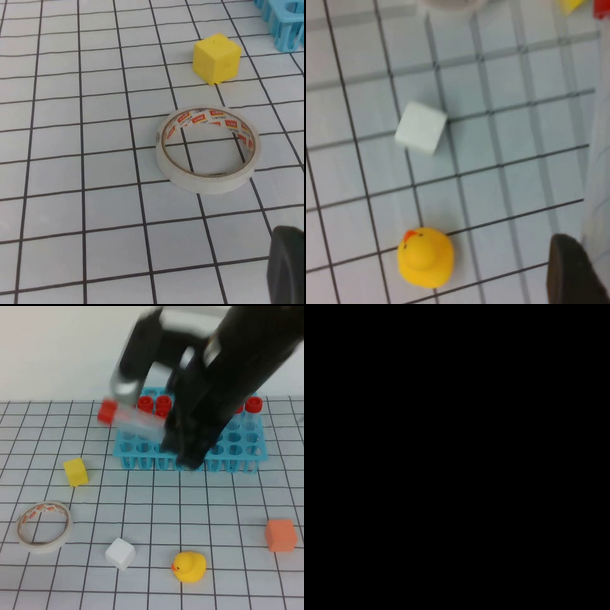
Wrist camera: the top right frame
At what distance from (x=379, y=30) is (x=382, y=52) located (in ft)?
0.07

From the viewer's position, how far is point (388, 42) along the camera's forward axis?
0.36 meters

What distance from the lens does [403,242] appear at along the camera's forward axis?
34.4 centimetres

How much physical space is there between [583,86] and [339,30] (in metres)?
0.24

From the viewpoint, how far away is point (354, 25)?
353 mm

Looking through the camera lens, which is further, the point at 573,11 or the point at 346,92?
the point at 573,11

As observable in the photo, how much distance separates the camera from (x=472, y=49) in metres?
0.38

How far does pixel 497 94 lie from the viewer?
14.96 inches

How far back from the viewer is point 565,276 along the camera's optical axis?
8.7cm

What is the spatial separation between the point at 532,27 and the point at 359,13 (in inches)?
6.68

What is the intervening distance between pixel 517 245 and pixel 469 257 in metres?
0.05

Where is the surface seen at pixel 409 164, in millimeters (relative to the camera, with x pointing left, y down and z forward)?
(46, 12, 360)

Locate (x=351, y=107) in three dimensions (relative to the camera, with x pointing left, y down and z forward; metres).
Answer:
(0.098, -0.041, 0.353)

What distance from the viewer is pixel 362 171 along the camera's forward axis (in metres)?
0.35

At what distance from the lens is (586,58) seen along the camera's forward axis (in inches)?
15.87

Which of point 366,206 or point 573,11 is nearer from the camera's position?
point 366,206

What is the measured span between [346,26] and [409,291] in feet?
0.82

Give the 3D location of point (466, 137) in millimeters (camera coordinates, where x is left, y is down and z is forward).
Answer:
(-8, -14, 370)

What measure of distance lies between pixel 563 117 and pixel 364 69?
202mm

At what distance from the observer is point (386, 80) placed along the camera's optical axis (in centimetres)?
36.0
